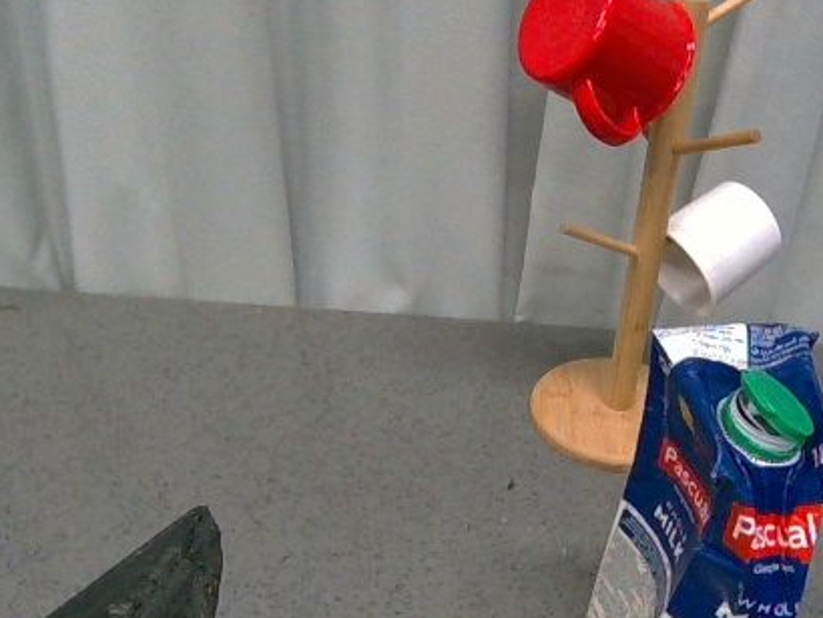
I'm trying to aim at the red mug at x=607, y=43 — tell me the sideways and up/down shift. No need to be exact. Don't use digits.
Six centimetres to the right, two centimetres up.
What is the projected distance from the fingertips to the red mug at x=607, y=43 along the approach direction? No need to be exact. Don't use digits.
Thirty-five centimetres.
